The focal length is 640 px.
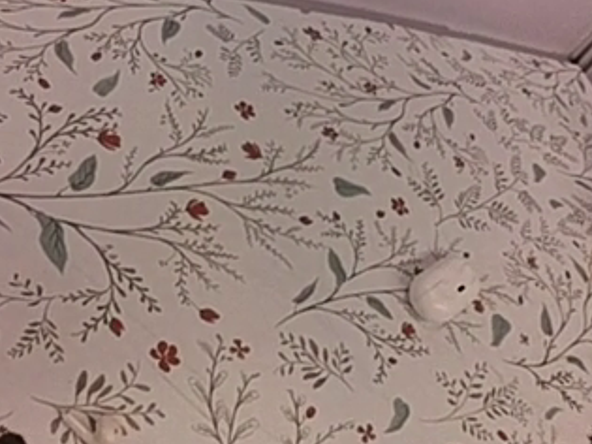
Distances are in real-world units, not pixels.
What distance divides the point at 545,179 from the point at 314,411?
39.3 cm

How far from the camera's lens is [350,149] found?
51.4 centimetres

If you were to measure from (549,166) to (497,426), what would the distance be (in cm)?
33.3

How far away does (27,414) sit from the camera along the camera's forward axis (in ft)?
0.958

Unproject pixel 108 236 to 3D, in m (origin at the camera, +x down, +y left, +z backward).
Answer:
(0.010, 0.111, -0.370)

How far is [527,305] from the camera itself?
0.507m

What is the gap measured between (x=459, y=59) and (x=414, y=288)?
355mm

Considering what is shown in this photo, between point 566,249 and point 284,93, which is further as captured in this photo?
point 566,249

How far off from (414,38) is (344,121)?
0.198m

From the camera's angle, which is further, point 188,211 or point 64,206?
point 188,211

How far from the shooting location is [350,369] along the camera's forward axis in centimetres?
39.6

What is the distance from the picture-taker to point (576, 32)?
0.856 metres

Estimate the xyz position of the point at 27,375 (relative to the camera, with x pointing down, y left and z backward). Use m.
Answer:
(0.080, 0.136, -0.303)

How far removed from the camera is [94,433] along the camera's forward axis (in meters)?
0.294

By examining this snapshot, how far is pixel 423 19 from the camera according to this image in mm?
722

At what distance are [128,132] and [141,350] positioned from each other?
15.4 centimetres

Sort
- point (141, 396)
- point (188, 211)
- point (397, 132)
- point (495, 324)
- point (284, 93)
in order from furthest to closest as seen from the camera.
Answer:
point (397, 132) → point (284, 93) → point (495, 324) → point (188, 211) → point (141, 396)

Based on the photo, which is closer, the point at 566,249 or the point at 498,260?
the point at 498,260

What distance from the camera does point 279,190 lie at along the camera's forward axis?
45.3 cm

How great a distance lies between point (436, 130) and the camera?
1.931 ft

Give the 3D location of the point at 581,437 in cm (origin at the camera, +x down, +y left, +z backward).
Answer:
(17.3, -22.0, -45.1)

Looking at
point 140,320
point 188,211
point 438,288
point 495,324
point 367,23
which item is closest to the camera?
point 140,320

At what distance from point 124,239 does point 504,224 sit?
0.339 m
